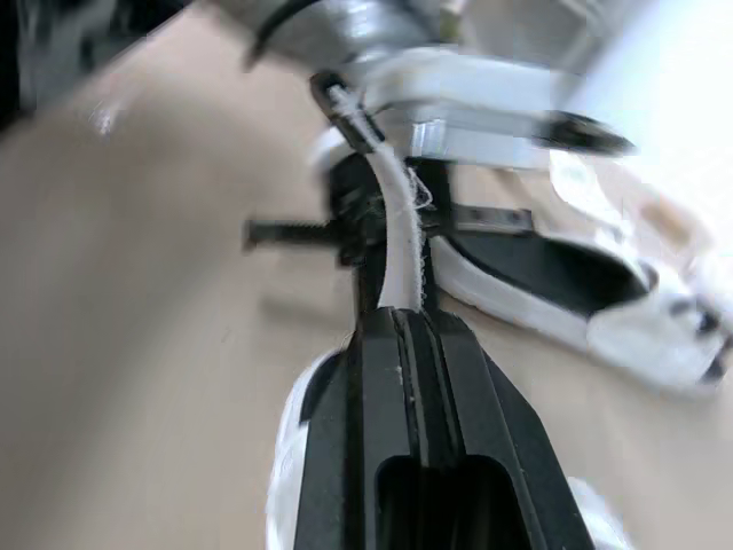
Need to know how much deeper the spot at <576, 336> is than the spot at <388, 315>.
183 mm
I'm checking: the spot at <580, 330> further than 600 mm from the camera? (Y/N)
N
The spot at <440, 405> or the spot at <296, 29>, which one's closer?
the spot at <440, 405>
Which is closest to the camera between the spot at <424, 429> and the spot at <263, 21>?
the spot at <424, 429>
